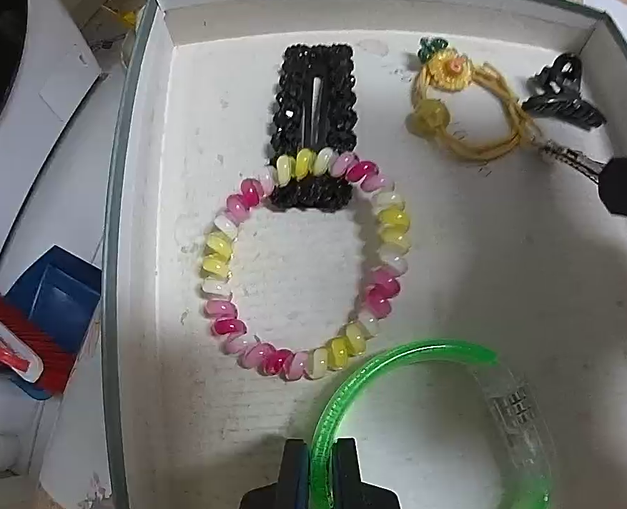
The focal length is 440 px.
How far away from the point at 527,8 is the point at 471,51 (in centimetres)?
3.8

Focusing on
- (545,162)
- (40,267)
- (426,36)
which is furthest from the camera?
(40,267)

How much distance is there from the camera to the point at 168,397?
0.132 m

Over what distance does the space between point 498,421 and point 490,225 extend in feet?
0.227

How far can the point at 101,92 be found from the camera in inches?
35.30

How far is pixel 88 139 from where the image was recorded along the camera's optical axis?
0.852m

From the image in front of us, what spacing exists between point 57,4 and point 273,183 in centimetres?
84.4

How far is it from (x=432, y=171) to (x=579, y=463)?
12.0 cm

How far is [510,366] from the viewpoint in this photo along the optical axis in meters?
0.133

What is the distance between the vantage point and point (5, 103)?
0.621m

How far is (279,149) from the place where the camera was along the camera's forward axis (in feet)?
0.499

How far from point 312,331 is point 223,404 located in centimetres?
3.7

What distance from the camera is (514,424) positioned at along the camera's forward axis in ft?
0.411

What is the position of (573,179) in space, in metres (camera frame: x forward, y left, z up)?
(0.160, -0.107, 0.036)

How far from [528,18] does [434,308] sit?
0.503 feet

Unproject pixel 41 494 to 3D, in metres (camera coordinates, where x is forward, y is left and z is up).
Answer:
(0.129, 0.108, -0.087)

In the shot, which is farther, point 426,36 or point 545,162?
point 426,36

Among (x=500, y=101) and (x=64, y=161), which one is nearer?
(x=500, y=101)

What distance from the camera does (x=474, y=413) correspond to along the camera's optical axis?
129 mm

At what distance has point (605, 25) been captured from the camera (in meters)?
0.164

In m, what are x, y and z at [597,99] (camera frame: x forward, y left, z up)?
(0.178, -0.138, 0.084)

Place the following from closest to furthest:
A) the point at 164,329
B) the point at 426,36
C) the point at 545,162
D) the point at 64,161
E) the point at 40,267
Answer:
the point at 164,329 → the point at 545,162 → the point at 426,36 → the point at 40,267 → the point at 64,161

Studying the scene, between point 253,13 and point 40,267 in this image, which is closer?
point 253,13
